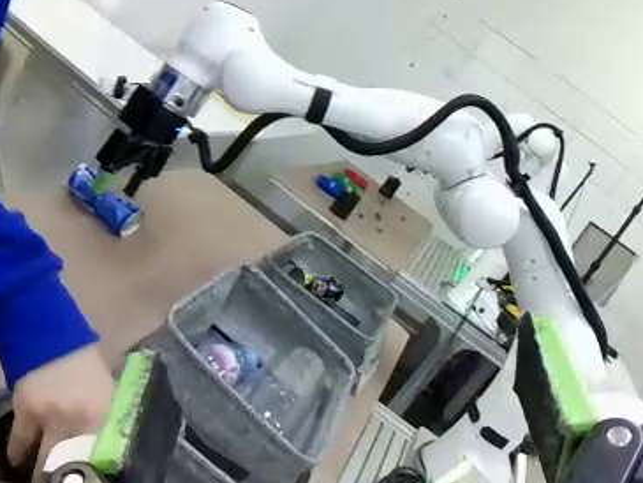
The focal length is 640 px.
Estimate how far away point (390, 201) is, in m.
2.876
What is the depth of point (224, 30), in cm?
87.7
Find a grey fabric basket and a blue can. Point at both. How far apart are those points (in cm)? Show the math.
Grey fabric basket: pixel (243, 304), depth ≈ 87.5 cm
Blue can: pixel (115, 208), depth ≈ 93.0 cm
Gap in the image plane ≈ 23.9 cm
Depth gap = 93.0 - 87.5 = 5.5 cm
Straight-line distance = √(gap in the image plane² + depth gap²) = √(23.9² + 5.5²) = 24.5 cm
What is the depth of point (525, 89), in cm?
316.4
